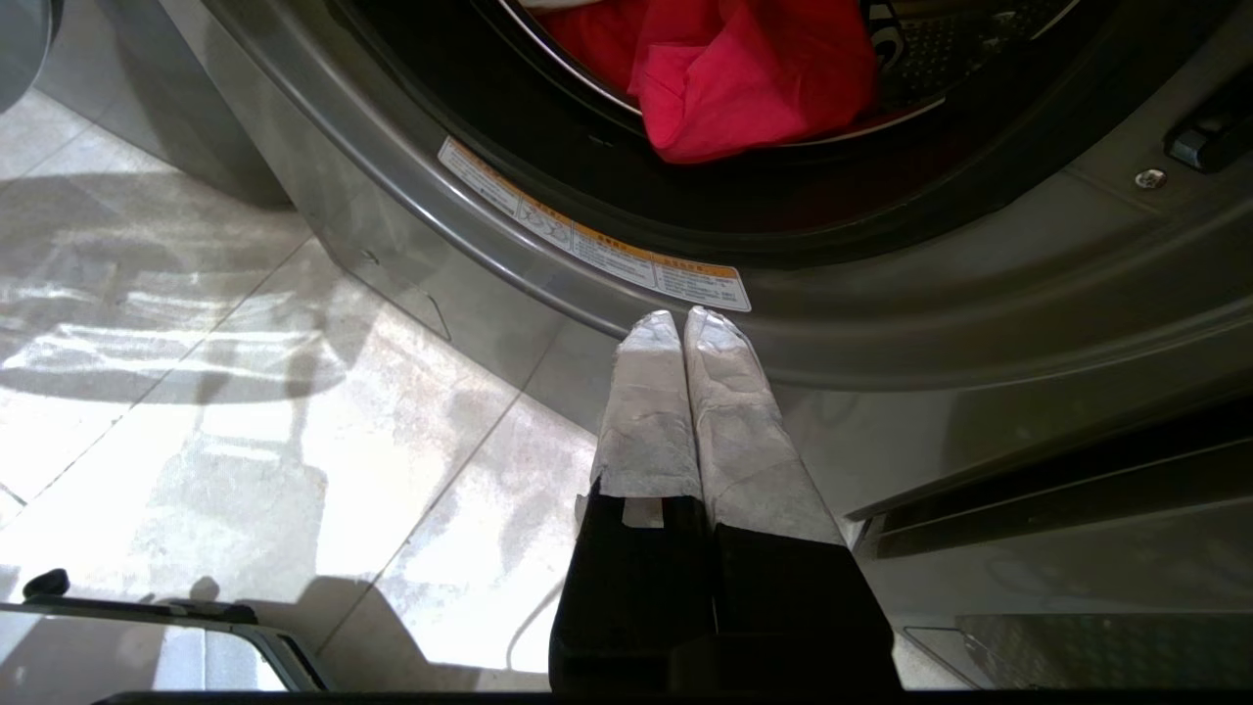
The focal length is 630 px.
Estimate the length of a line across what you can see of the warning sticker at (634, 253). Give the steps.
Physical size ≈ 24.2 cm
Edge pixels: (447, 167), (750, 307)
Size in the image = sqrt((750 - 447)^2 + (307 - 167)^2) = 334 px
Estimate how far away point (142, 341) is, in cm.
72.6
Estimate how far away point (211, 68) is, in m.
0.488
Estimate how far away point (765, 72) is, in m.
0.355
